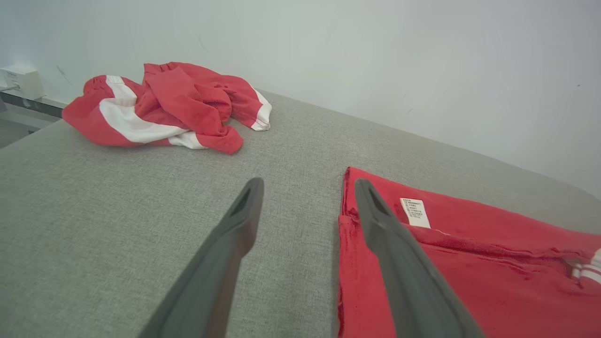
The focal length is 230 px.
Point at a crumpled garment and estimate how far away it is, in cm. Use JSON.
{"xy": [164, 103], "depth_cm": 22.6}
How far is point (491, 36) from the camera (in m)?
0.491
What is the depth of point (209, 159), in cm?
23.9
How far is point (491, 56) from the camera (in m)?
0.512
